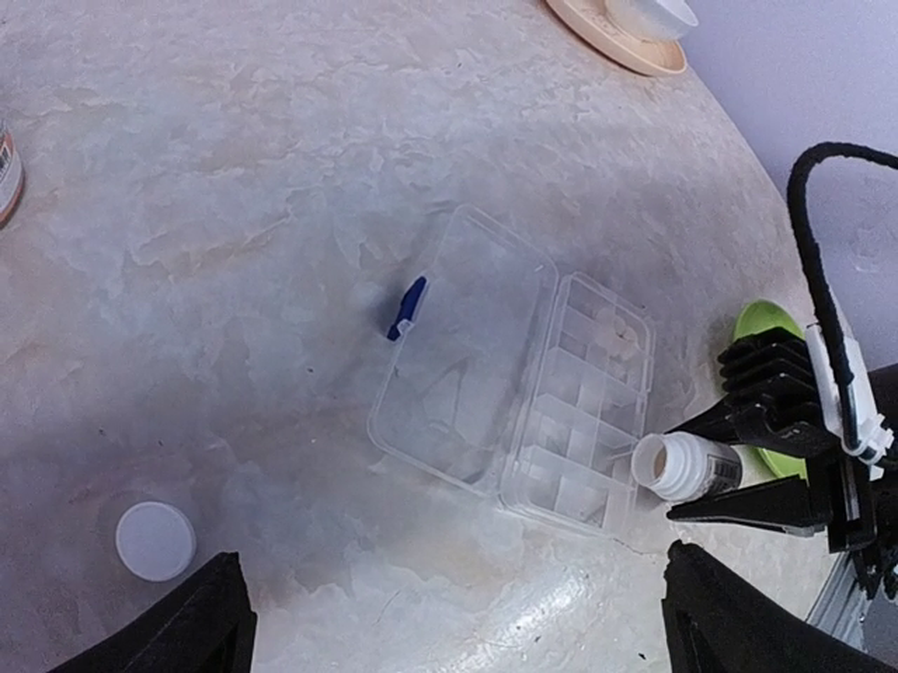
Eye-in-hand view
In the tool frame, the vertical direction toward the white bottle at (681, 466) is down.
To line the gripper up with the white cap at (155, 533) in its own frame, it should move 10.3 centimetres left and 3.6 centimetres down.
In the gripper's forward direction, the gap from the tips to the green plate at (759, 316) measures 24.9 centimetres.
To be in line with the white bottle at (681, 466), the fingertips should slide 10.1 centimetres right.
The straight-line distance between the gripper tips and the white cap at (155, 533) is 11.5 centimetres.
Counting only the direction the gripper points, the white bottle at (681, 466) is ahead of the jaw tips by 9.1 centimetres.
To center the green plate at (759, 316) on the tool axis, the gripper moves 24.4 centimetres right and 4.7 centimetres down.
